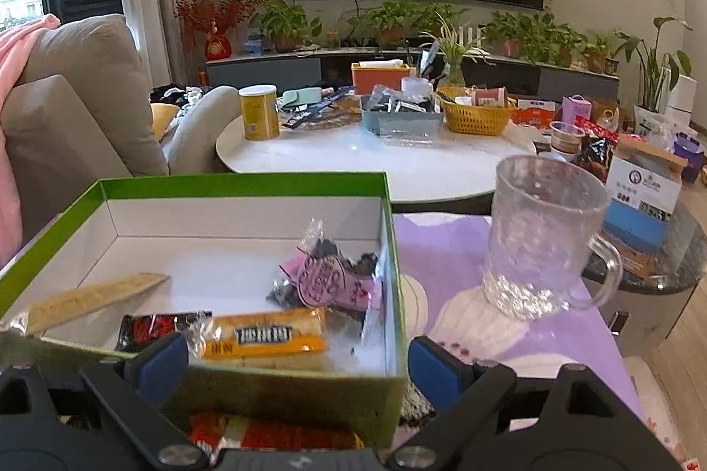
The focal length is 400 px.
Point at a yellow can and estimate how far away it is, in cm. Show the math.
Position in the image: (255, 100)
Endpoints: (242, 114), (276, 111)
Apparent size = √((276 − 242)² + (114 − 111)²) = 34 px
Physical size ≈ 7.7 cm
Depth = focal length × physical size ÷ apparent size = 400 × 7.7 ÷ 34 = 90.6 cm
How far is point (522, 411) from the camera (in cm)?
8.0
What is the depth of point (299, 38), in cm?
214.1
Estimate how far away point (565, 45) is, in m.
1.84
